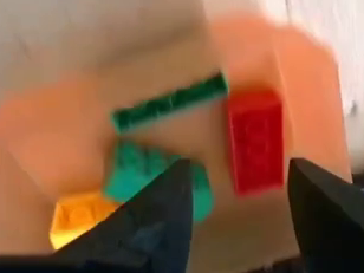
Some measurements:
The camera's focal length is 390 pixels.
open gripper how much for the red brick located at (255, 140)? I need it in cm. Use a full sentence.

The real width of the red brick located at (255, 140) is roughly 3.2 cm.

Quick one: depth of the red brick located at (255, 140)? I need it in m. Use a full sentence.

Measured from the camera, the red brick located at (255, 140) is 0.223 m away.

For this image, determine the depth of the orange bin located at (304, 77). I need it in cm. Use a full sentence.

The depth of the orange bin located at (304, 77) is 23.7 cm.

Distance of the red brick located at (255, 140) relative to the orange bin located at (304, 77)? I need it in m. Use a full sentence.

The orange bin located at (304, 77) and the red brick located at (255, 140) sit about 0.051 m from each other.

